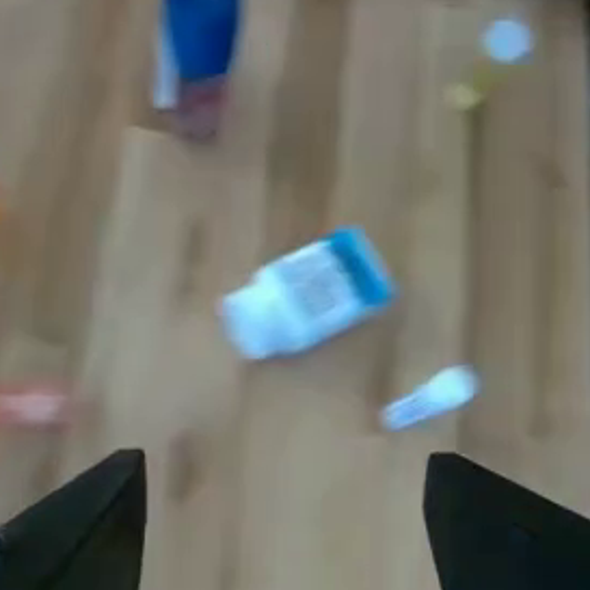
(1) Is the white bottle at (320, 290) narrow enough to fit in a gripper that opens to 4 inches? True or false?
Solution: true
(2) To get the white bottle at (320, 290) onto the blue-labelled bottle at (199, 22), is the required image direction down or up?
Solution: up
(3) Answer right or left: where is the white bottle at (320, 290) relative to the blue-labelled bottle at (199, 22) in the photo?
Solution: right
